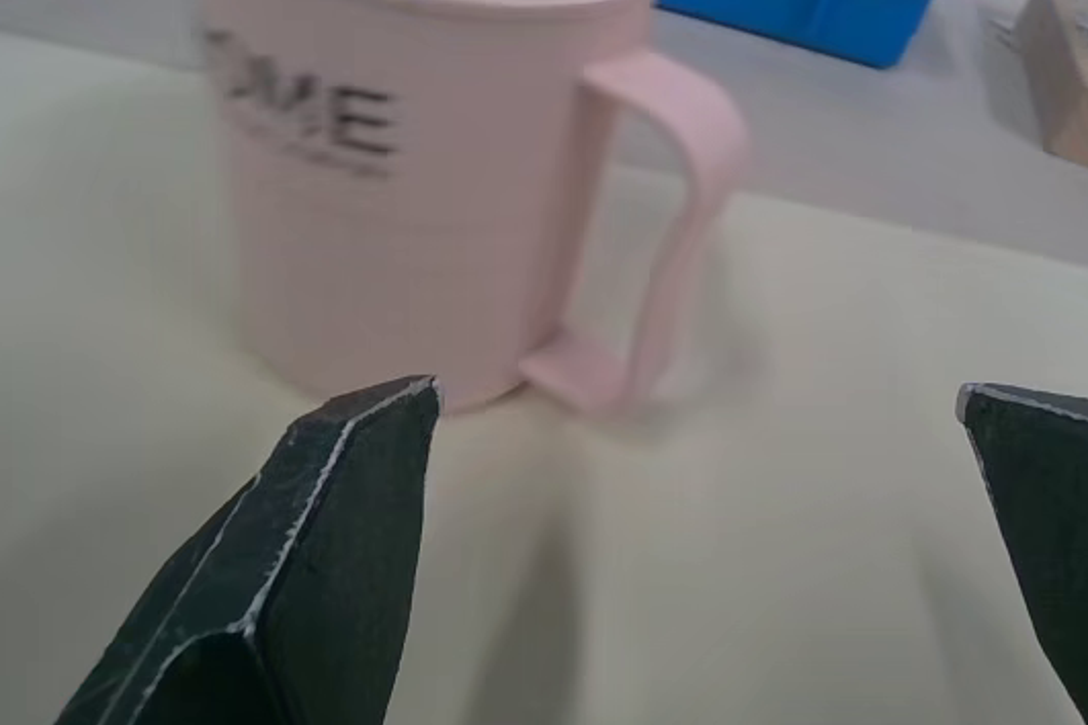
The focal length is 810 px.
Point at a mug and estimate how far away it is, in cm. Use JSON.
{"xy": [427, 111], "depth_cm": 12.5}
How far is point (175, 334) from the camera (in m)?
0.174
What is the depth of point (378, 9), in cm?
11.4
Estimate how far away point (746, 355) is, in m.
0.210
